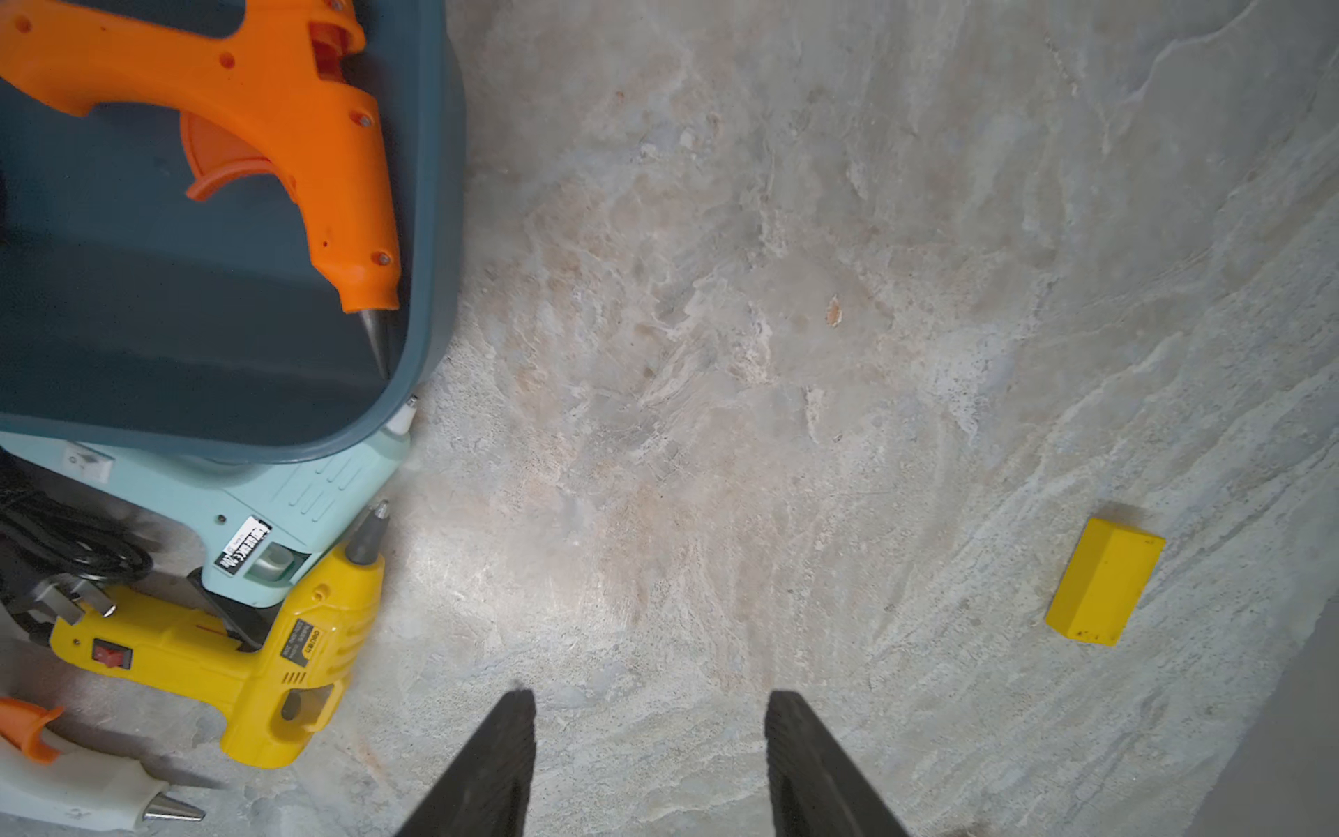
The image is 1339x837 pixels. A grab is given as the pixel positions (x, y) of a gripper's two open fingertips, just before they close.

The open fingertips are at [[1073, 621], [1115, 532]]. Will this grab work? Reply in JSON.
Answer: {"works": false, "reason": "too_narrow"}

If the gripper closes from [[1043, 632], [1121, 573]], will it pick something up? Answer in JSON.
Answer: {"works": false, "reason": "finger_hits_object"}

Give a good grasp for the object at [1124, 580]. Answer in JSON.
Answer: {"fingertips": [[1055, 638], [1111, 508]]}

